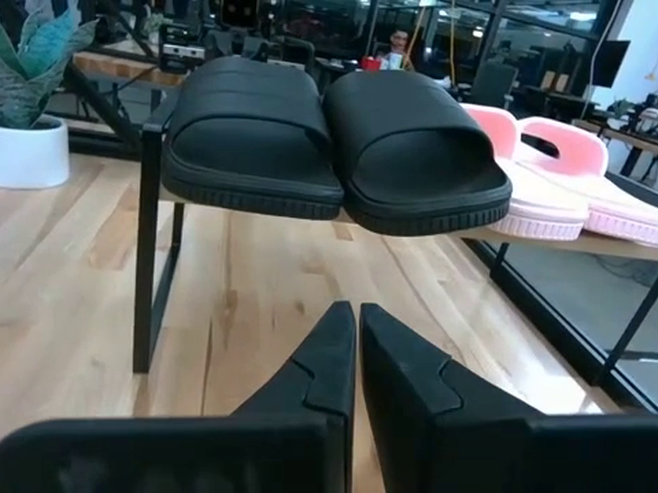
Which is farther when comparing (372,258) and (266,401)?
(372,258)

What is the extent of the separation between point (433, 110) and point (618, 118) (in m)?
3.962

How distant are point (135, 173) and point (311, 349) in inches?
26.14

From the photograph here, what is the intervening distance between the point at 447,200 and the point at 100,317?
0.292 m

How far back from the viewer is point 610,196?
1.108 feet

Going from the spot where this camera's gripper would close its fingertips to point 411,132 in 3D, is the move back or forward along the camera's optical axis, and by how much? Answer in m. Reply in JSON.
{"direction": "forward", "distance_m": 0.142}

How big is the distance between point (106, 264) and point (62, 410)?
7.14 inches

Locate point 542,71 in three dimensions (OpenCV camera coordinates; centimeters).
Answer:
(188.2, -154.5, 396.4)

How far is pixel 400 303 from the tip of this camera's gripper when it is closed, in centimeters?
38.1

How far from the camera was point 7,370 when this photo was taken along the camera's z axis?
296mm

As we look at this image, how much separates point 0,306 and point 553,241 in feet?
1.344

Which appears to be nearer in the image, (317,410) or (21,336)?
(317,410)

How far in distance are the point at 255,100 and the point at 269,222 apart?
0.347 metres

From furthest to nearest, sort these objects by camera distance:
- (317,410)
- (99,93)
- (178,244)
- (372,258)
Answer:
(99,93) > (372,258) > (178,244) > (317,410)

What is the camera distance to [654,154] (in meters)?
3.055

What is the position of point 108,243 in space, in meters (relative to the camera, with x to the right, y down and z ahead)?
(-0.233, -0.004, 0.469)

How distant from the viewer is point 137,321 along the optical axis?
0.290 metres

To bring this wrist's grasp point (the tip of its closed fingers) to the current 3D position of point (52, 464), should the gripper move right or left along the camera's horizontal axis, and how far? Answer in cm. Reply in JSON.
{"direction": "left", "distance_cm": 3.0}

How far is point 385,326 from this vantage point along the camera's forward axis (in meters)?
0.090

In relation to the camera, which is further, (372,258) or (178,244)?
(372,258)

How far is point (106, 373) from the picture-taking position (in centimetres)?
31.3

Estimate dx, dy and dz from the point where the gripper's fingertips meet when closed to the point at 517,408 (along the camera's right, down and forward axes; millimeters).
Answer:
(17, 4, -48)

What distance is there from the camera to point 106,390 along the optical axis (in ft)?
0.981

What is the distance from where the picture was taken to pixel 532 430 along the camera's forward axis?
1.47 inches

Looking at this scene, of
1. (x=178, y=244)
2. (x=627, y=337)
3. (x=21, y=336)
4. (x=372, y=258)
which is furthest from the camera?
(x=372, y=258)

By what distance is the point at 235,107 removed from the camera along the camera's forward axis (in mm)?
248

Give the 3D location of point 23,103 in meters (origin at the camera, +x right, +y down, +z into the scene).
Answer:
(-0.352, -0.165, 0.506)
